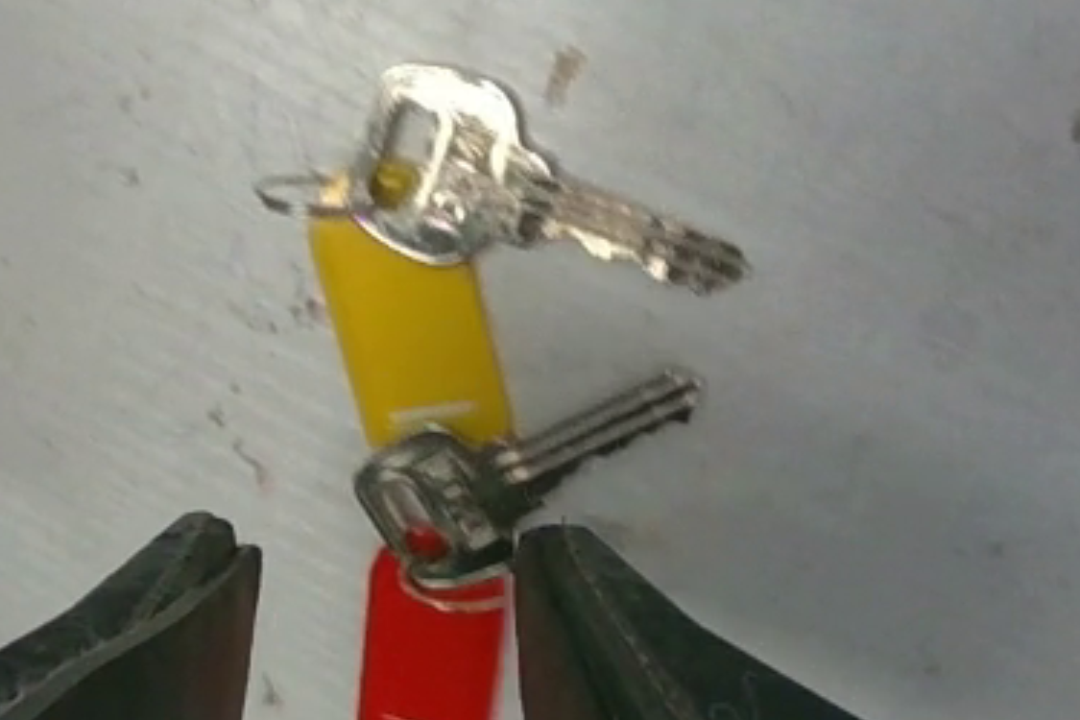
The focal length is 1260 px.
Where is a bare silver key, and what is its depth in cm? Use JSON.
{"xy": [459, 188], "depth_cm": 16.9}
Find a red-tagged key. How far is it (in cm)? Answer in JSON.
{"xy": [433, 635], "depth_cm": 19.6}
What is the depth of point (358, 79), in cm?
17.0
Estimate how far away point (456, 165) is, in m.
0.169
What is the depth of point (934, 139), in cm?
14.8
